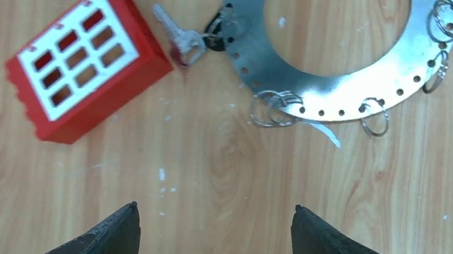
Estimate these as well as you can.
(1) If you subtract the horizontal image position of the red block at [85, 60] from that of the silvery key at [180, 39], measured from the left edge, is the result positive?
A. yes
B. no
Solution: A. yes
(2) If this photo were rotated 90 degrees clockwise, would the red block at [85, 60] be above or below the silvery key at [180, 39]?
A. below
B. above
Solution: B. above
